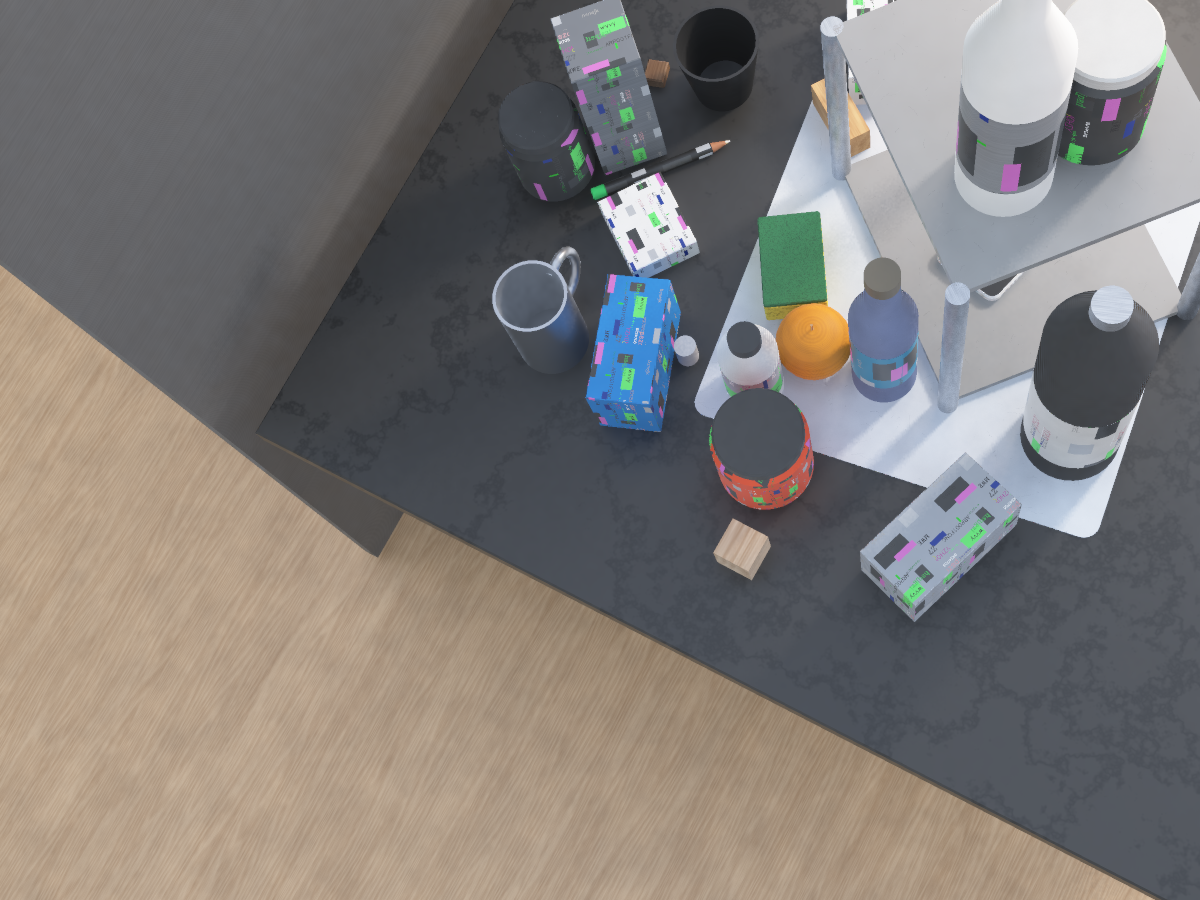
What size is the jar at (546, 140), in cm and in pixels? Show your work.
Physical size ≈ 12.3 cm
Opposite edges: (521, 85), (571, 196)
Apparent size = √((571 − 521)² + (196 − 85)²) = 122 px
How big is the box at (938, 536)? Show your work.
Physical size ≈ 13.5 cm
Opposite edges: (883, 590), (996, 482)
Apparent size = √((996 − 883)² + (590 − 482)²) = 156 px
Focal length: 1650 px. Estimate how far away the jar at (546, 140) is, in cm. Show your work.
Distance = focal length × physical size ÷ apparent size = 1650 × 12.3 ÷ 122 = 166.4 cm
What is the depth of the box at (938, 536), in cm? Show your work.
Distance = focal length × physical size ÷ apparent size = 1650 × 13.5 ÷ 156 = 142.8 cm
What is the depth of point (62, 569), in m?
2.315
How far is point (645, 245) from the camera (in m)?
1.593
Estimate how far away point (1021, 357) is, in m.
1.516
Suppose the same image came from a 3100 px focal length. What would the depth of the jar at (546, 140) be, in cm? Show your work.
Distance = focal length × physical size ÷ apparent size = 3100 × 12.3 ÷ 122 = 312.5 cm
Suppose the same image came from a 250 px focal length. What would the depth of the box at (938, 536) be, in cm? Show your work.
Distance = focal length × physical size ÷ apparent size = 250 × 13.5 ÷ 156 = 21.6 cm
